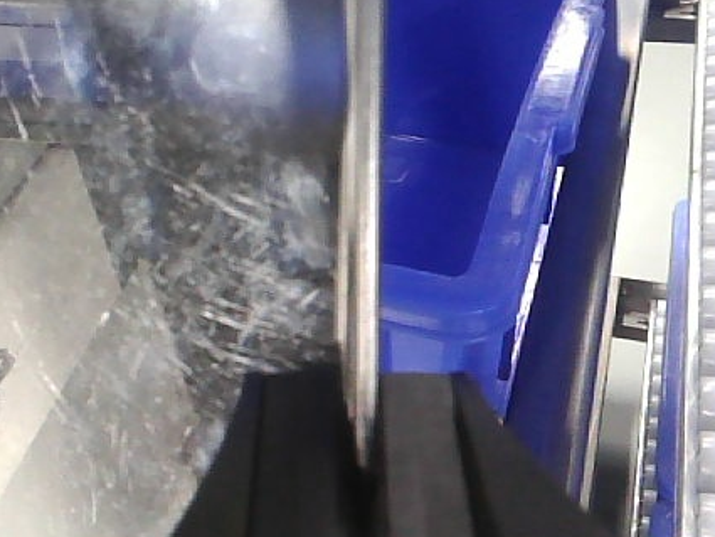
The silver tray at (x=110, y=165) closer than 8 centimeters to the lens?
nope

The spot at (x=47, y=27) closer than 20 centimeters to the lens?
yep

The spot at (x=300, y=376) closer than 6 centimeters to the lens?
nope

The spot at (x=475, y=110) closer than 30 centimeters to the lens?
nope

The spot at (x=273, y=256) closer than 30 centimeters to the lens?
yep

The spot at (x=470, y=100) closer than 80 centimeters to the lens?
yep

